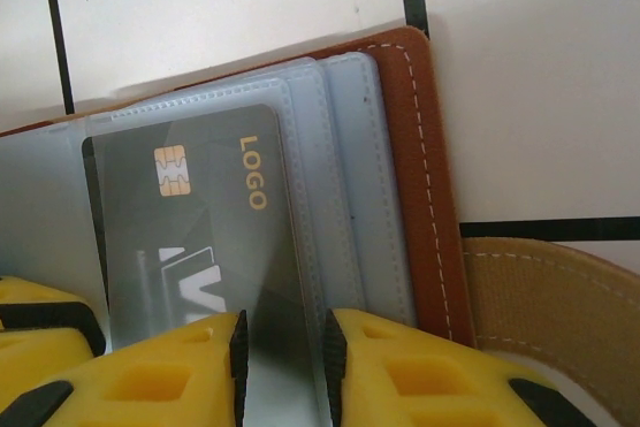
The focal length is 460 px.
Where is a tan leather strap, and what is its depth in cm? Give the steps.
Location: (550, 303)
Endpoints: (542, 361), (600, 260)
Size in pixels = √((600 - 542)² + (361 - 260)²) = 116 px
Real size ≈ 2.1 cm
Distance = focal length × real size / size in pixels = 460 × 2.1 / 116 = 8.3 cm
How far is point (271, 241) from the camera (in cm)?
9.1
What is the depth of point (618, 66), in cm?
7.2
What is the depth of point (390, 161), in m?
0.083
